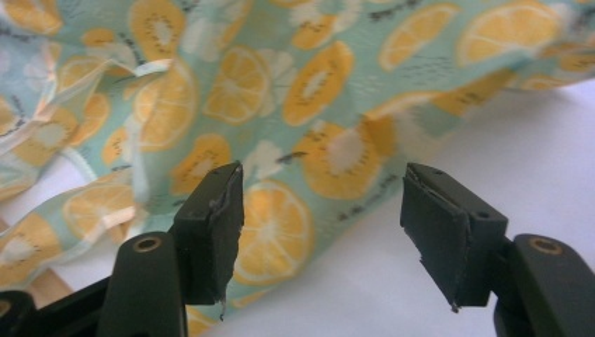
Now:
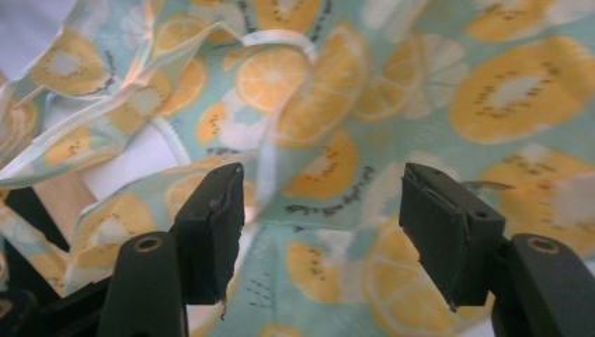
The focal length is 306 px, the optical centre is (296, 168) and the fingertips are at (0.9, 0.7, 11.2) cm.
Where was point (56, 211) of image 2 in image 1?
out of view
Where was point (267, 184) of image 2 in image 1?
[140, 184]
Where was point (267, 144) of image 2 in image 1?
[136, 152]
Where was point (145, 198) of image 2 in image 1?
[46, 215]
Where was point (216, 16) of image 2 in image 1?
[111, 54]
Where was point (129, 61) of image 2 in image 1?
[36, 102]
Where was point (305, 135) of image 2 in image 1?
[160, 140]
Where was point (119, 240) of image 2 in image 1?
[27, 256]
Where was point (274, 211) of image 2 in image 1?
[156, 207]
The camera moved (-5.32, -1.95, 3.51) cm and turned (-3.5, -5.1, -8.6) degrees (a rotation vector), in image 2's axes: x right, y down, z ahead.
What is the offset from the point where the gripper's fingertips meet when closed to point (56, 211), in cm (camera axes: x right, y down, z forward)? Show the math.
Same point in image 1: out of view, so can't triangulate
Estimated depth ~ 19.2 cm
Right of the camera = (x - centre x) * depth / focal length = (56 - 296) * 19.2 / 306 = -15.1 cm
Down from the camera = (y - centre y) * depth / focal length = (211 - 168) * 19.2 / 306 = 2.7 cm
Offset = (right, down, depth) - fingertips = (-15.1, 2.7, 19.2) - (0.9, 0.7, 11.2) = (-16.0, 2.0, 8.0) cm
Between the fingers? no
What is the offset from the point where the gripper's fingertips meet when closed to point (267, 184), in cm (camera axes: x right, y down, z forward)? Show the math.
Same point in image 1: (140, 184)
Lens distortion: small
With the camera's turn undone = (140, 184) rotated by (3.5, 5.1, 8.6) degrees = (173, 144)
Parallax in x = 173 - 267 = -94 px
Pixels from centre = 173 - 296 = -123 px
Depth = (focal length * move right - pixels from centre * move ahead) / parallax = (306 * (-5.32) - (-123) * 3.51) / (-94) = (-1627.92 - (-431.73)) / (-94) = -1196.19 / (-94) = 12.7 cm
Right of the camera = (x - centre x) * depth / focal length = (267 - 296) * 12.7 / 306 = -1.2 cm
Down from the camera = (y - centre y) * depth / focal length = (184 - 168) * 12.7 / 306 = 0.7 cm
Offset = (right, down, depth) - fingertips = (-1.2, 0.7, 12.7) - (0.9, 0.7, 11.2) = (-2.1, 0.0, 1.5) cm
Between the fingers? maybe
